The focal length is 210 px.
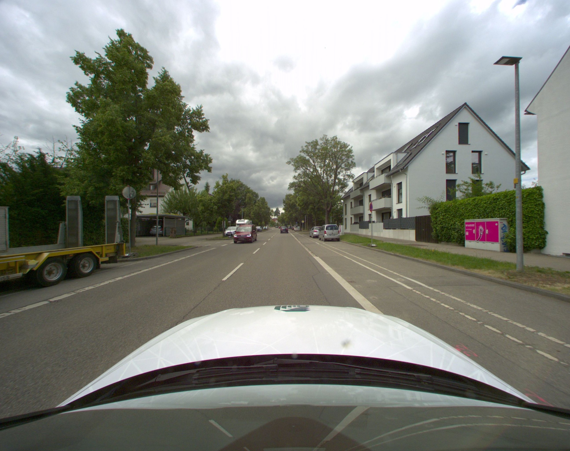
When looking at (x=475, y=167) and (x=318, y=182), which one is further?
(x=318, y=182)

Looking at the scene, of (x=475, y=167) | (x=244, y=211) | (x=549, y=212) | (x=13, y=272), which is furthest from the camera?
(x=244, y=211)

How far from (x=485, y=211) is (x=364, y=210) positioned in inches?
846

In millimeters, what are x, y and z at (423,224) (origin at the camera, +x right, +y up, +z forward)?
(10764, -2, 17106)

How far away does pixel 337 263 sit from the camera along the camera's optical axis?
850 centimetres

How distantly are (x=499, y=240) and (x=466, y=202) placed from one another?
317 centimetres

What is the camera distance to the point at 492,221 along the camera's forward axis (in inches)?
421

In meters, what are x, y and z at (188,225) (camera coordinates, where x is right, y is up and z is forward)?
(-20.39, -0.32, 43.10)

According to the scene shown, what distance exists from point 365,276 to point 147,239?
78.1 ft

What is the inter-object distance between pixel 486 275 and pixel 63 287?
11483 millimetres

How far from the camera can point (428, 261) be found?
8159 millimetres

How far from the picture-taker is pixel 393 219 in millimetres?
22027

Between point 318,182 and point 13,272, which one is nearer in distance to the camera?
point 13,272

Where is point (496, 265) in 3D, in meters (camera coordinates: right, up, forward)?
(6.63, -1.31, 6.83)

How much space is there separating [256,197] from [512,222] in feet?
187

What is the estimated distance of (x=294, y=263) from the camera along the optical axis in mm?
8855

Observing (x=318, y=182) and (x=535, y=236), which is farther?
(x=318, y=182)

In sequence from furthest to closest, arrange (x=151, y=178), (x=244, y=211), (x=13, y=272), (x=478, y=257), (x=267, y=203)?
(x=267, y=203), (x=244, y=211), (x=151, y=178), (x=478, y=257), (x=13, y=272)

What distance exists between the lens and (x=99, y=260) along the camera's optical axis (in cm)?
735

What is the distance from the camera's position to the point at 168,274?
23.3 ft

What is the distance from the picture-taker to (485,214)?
11.5 metres

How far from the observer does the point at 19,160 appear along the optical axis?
39.5 ft

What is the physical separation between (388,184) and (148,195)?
79.6 feet
